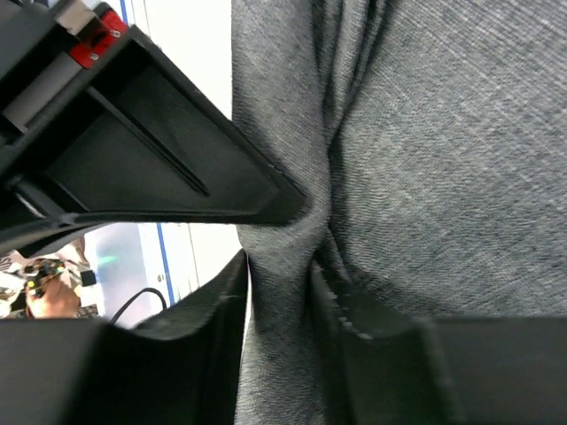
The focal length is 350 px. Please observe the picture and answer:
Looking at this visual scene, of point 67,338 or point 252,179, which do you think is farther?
point 252,179

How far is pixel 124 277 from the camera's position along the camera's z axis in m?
0.471

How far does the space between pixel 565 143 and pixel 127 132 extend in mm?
125

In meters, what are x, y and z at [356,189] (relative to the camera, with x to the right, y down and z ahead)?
(0.028, -0.009, 0.129)

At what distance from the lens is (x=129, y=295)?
463 mm

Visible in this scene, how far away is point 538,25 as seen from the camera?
8.1cm

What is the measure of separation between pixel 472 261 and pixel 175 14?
0.240 m

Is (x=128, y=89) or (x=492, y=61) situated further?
(x=128, y=89)

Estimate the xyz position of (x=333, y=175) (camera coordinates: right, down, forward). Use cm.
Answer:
(2.0, -1.5, 13.7)

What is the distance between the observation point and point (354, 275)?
0.444 ft

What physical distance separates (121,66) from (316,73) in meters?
0.065

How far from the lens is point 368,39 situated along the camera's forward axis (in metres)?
0.114

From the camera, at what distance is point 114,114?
0.111 meters

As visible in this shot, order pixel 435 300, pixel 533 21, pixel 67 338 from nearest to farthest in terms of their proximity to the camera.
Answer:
pixel 67 338, pixel 533 21, pixel 435 300

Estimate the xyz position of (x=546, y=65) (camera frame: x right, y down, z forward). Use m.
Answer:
(0.062, -0.035, 0.081)

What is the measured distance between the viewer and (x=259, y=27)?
115mm

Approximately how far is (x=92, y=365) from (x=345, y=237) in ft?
0.369

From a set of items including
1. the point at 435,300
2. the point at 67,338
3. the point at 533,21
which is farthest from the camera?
the point at 435,300

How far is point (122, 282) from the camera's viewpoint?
0.486m

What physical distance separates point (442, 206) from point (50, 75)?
0.422 feet

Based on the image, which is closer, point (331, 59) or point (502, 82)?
point (502, 82)

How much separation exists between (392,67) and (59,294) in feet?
2.654

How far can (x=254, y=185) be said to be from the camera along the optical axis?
12.3cm
